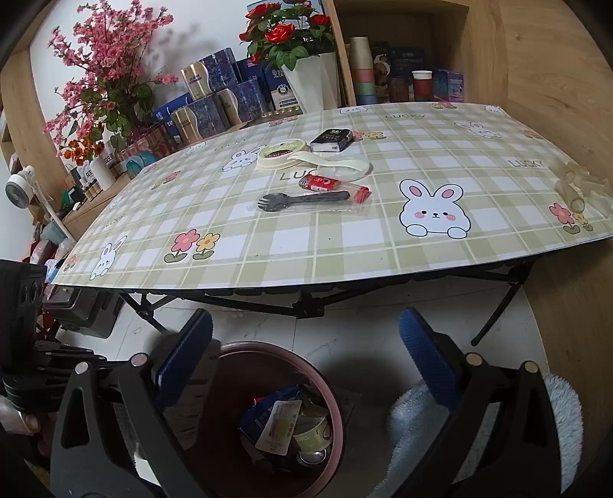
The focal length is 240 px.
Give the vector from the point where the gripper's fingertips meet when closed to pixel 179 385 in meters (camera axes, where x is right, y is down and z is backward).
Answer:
(-0.049, 0.016, 0.061)

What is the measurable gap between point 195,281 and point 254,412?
0.309 m

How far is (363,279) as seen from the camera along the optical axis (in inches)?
6.66

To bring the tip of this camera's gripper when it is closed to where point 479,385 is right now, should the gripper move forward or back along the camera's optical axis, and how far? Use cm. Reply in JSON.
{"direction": "back", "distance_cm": 8.1}

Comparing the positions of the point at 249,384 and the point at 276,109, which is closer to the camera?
the point at 249,384

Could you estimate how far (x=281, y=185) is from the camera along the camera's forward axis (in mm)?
297

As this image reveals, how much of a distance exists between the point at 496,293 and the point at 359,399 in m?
0.544

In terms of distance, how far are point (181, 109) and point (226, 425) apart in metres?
1.037

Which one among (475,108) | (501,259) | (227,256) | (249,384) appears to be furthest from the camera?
(475,108)

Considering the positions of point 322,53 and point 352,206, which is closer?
point 352,206

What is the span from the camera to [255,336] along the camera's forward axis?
0.688 meters

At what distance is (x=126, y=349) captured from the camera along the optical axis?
71.7 cm

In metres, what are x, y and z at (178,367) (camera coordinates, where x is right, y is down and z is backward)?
(-0.048, 0.046, -0.070)

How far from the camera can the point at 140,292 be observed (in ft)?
0.735

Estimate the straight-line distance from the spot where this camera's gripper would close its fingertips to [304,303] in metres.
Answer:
0.250

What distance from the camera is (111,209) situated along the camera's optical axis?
483 millimetres

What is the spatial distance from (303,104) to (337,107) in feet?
0.343

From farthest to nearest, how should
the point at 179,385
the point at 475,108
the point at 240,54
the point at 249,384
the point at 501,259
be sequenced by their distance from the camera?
the point at 240,54, the point at 475,108, the point at 249,384, the point at 501,259, the point at 179,385

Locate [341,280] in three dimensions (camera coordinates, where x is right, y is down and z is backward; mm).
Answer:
(26, 26, -172)

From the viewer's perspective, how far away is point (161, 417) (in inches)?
1.66

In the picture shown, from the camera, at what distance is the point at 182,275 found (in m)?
0.217

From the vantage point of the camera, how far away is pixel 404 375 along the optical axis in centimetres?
50.5

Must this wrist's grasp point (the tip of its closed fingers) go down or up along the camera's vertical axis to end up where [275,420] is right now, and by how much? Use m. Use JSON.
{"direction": "down", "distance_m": 0.259}

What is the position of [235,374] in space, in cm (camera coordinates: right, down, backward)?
(-12.1, 21.7, -34.3)

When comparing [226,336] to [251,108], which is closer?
[226,336]

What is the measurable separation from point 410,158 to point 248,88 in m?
0.735

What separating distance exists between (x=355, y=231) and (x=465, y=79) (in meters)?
0.775
